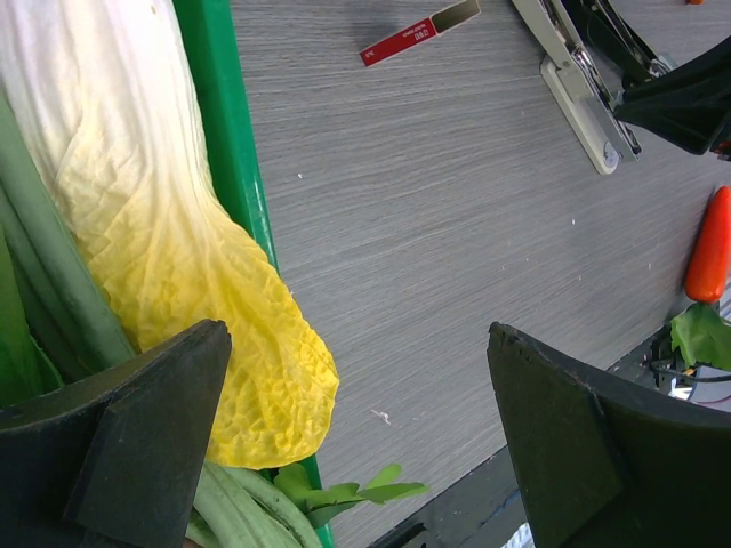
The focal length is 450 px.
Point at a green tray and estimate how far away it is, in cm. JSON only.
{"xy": [207, 23], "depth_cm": 18.2}
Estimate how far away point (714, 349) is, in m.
0.593
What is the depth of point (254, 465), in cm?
14.8
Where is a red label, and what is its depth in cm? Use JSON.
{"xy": [423, 31], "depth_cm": 24.5}
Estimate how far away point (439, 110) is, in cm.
33.7
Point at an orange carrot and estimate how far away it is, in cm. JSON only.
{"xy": [706, 274], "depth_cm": 60.0}
